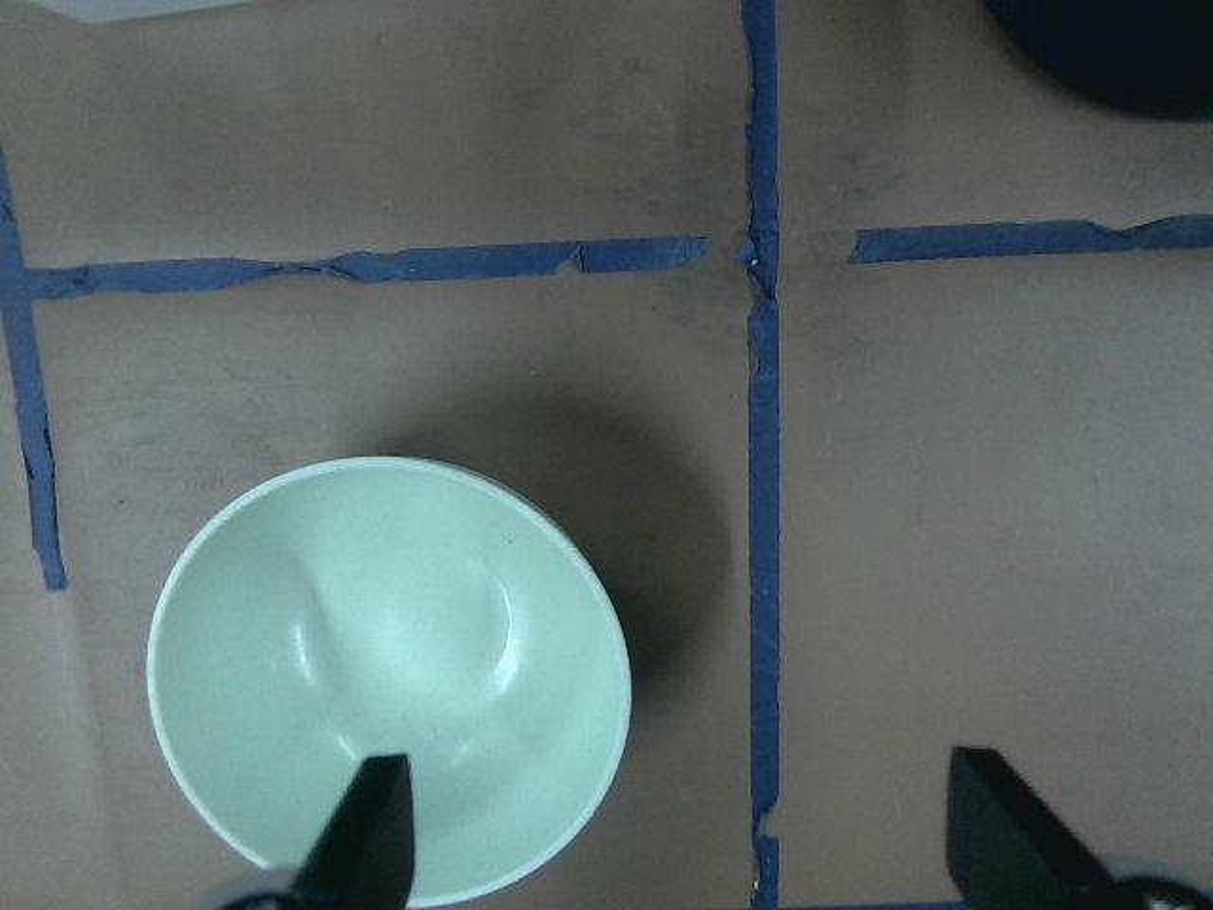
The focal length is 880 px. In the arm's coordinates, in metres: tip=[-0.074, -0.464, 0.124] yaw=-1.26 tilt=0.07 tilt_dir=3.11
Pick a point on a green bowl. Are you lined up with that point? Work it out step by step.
Green bowl: at (372, 605)
Spot straight below the gripper: (657, 569)
Gap right in the image ≈ -0.094 m
Gap up in the image ≈ -0.010 m
Image right, in the arm's axes = (cos(yaw), sin(yaw)) = (cos(-1.26), sin(-1.26)) = (0.306, -0.952)
Image up, in the arm's axes = (-sin(yaw), cos(yaw)) = (0.952, 0.306)
Move = gap right × image right + gap up × image up = -0.094 × (0.306, -0.952) + (-0.010) × (0.952, 0.306) = (-0.038, 0.086) m
Goal = tip + move = (-0.074, -0.464) + (-0.038, 0.086) = (-0.112, -0.378) m
Length of the move = √((-0.038)² + 0.086²) = 0.094 m
Lined up (within 0.02 m)? 0.094 ≥ 0.02, so no
